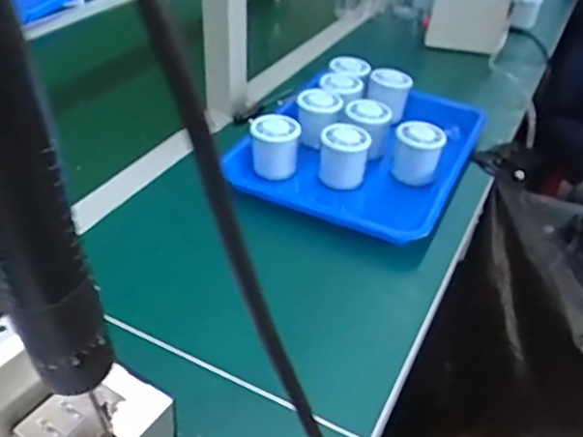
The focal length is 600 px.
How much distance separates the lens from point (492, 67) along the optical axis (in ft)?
3.426

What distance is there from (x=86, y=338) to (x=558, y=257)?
641mm

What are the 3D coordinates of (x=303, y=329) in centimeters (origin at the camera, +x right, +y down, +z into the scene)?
(1.1, 10.5, 56.8)

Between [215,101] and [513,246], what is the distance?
42.9 cm

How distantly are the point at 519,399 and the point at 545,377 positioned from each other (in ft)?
0.179

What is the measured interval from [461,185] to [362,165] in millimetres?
153

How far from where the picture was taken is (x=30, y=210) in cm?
20.0

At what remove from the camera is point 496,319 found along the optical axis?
785 mm

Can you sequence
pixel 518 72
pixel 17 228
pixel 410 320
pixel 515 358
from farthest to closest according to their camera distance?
pixel 518 72
pixel 515 358
pixel 410 320
pixel 17 228

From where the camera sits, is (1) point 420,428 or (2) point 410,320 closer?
(2) point 410,320

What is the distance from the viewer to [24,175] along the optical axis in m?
0.191

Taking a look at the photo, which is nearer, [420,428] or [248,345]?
[248,345]

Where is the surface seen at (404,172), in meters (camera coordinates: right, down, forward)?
(0.135, -0.055, 0.710)

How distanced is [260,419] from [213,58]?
1.583 feet

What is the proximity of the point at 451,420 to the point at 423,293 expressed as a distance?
34.7cm

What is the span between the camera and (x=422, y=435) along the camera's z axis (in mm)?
862

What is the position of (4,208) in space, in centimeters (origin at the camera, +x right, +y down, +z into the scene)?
(-9.5, -0.3, 19.7)

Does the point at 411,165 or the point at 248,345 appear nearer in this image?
the point at 248,345

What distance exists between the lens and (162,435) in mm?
392

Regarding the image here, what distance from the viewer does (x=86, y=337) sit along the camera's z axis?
9.81 inches

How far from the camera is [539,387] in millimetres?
757

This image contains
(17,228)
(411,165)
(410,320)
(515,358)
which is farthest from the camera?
(515,358)

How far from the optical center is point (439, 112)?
0.904 metres
